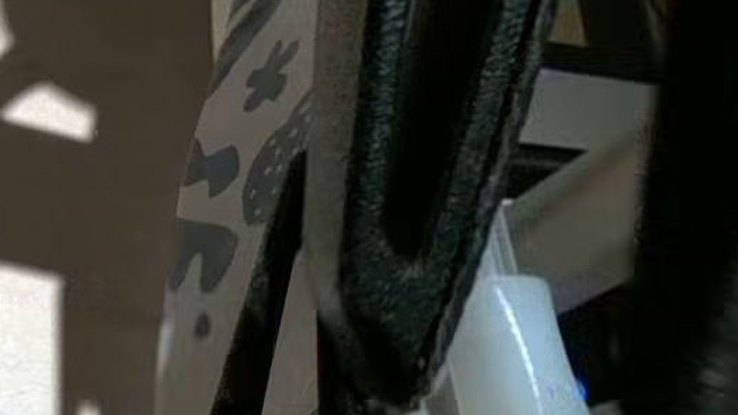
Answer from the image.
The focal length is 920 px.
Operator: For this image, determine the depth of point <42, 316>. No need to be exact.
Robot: 21 centimeters
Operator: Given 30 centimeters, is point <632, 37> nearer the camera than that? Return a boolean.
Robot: False
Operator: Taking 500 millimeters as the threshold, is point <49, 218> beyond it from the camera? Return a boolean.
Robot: False
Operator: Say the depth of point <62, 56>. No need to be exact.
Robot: 24 centimeters
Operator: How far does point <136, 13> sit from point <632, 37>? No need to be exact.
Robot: 41 centimeters
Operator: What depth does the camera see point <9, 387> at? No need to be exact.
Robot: 21 centimeters
